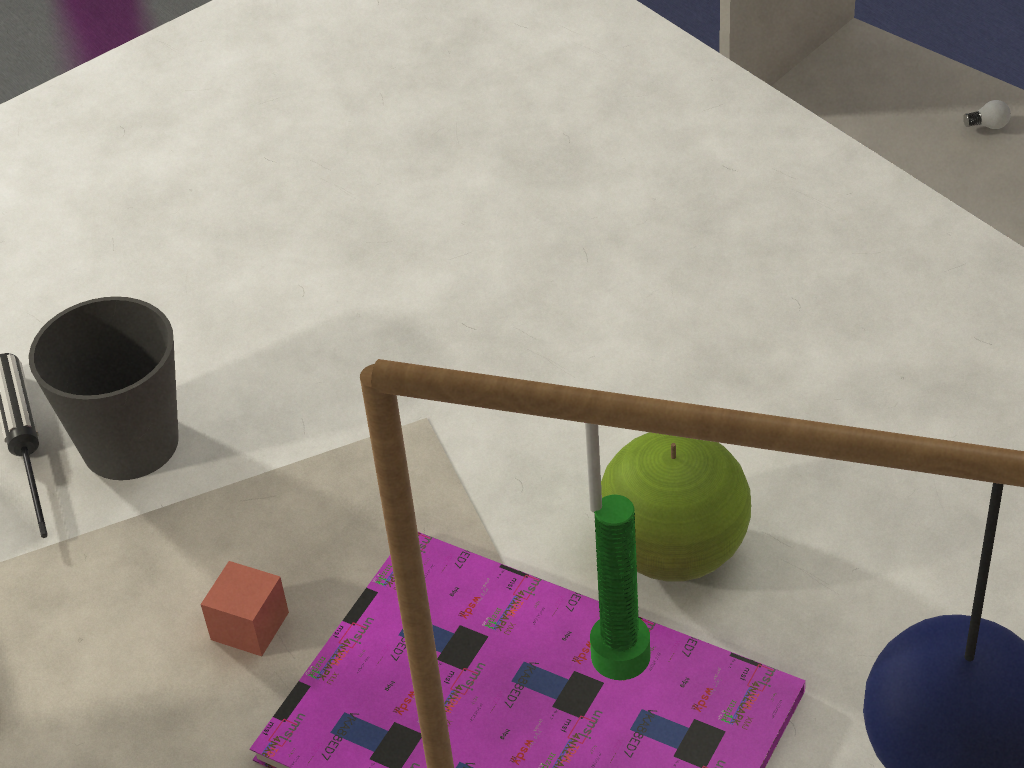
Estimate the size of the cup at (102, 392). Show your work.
Real size ≈ 10.6 cm
Edges: (98, 298), (107, 478)
Size in the image = √((107 - 98)² + (478 - 298)²) = 180 px
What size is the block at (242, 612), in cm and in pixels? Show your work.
Real size ≈ 4.4 cm
Edges: (232, 646), (257, 569)
Size in the image = √((257 - 232)² + (646 - 569)²) = 81 px
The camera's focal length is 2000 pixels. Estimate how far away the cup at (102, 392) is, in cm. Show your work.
Depth = focal length · real size / size in the image = 2000 · 10.6 / 180 = 117.8 cm
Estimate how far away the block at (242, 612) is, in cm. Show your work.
Depth = focal length · real size / size in the image = 2000 · 4.4 / 81 = 108.6 cm
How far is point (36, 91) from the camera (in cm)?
145.1
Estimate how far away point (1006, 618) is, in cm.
107.0
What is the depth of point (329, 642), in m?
1.074
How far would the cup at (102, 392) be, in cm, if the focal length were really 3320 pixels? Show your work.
Depth = focal length · real size / size in the image = 3320 · 10.6 / 180 = 195.5 cm
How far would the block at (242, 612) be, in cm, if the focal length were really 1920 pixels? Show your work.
Depth = focal length · real size / size in the image = 1920 · 4.4 / 81 = 104.3 cm
